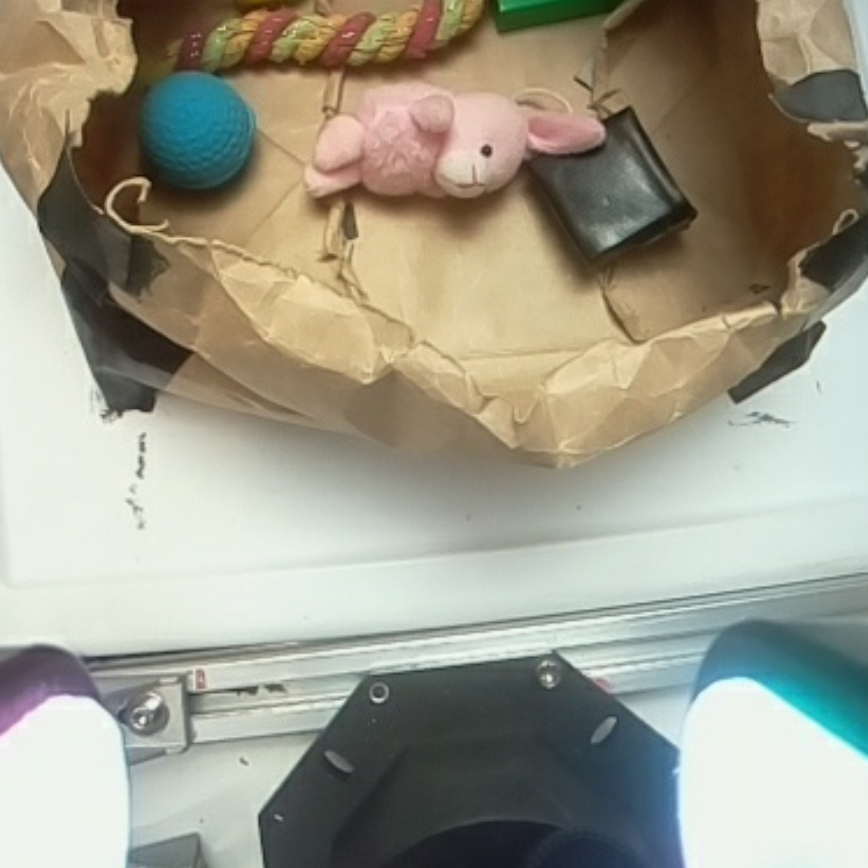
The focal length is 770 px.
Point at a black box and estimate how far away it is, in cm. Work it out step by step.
Pixel: (608, 196)
Edges: (590, 152), (643, 246)
Size in pixels = √((643 - 590)² + (246 - 152)²) = 108 px
True size ≈ 3.9 cm
Depth = focal length × true size / size in pixels = 770 × 3.9 / 108 = 27.8 cm
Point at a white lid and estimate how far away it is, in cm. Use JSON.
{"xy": [443, 520], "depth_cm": 29.8}
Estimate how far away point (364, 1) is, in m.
0.303
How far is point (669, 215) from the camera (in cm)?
26.9
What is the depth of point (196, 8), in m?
0.301
